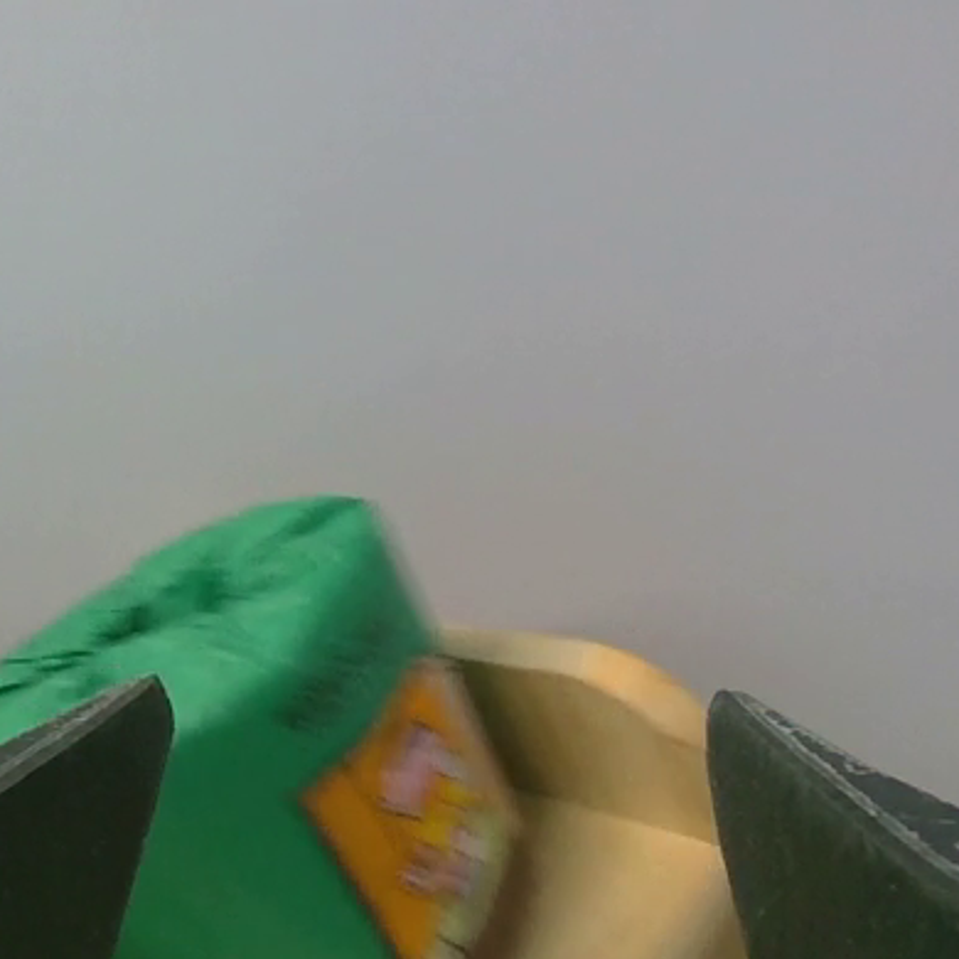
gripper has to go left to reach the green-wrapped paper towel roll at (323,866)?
Yes
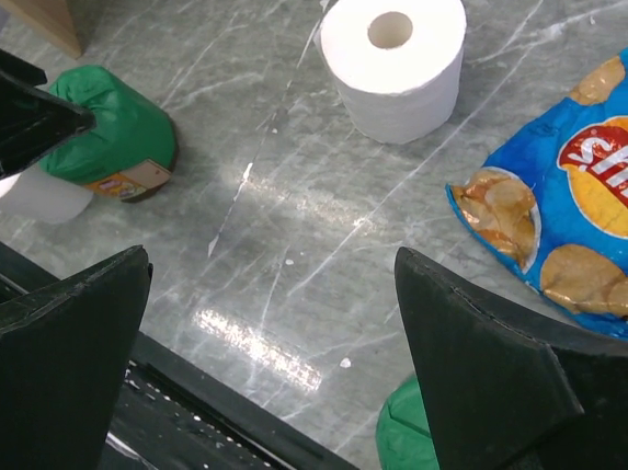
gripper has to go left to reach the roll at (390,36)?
No
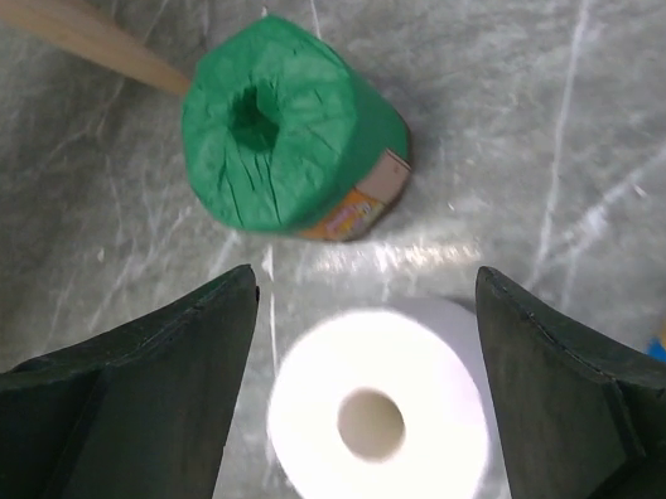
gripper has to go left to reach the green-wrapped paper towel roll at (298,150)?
Yes
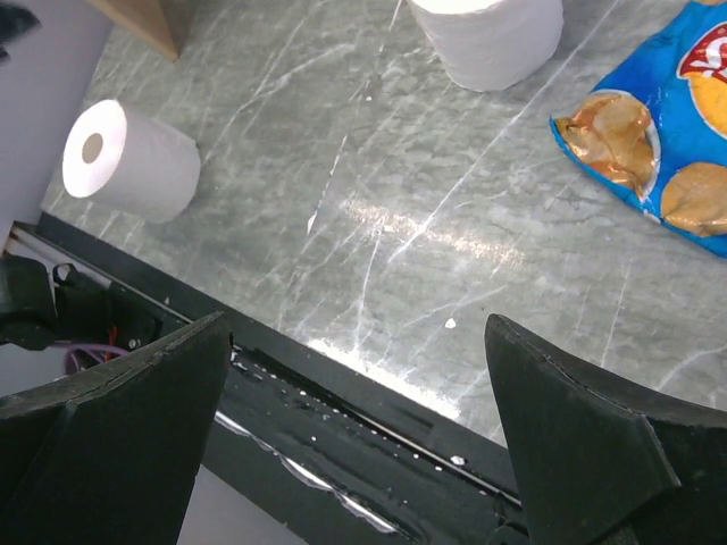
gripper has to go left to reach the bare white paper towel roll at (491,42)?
No
